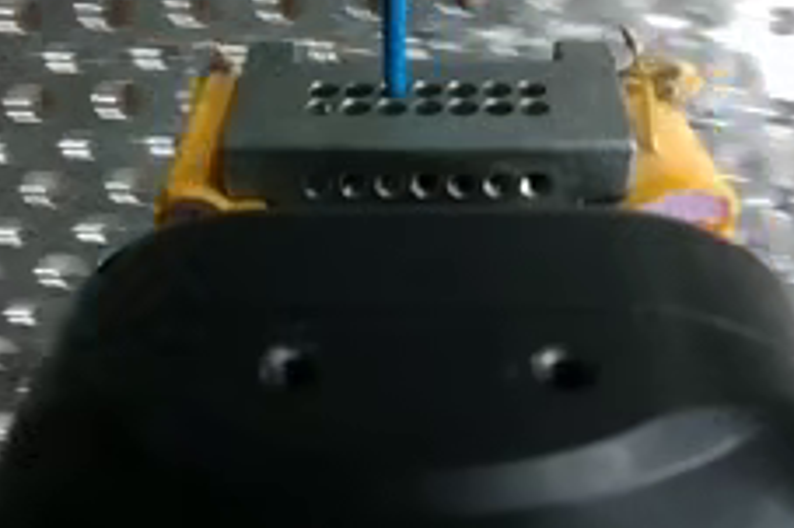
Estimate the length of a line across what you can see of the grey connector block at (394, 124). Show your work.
Real size: about 4.6 cm
Edges: (229, 124), (627, 124)
Size in pixels = 627 - 229 = 398 px
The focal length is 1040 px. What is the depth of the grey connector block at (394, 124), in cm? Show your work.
Distance from the camera = focal length * real size / size in pixels = 1040 * 4.6 / 398 = 12.0 cm
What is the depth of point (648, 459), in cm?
7.1
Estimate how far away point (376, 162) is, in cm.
11.8
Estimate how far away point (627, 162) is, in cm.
11.7
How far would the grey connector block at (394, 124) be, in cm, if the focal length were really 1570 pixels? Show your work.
Distance from the camera = focal length * real size / size in pixels = 1570 * 4.6 / 398 = 18.1 cm
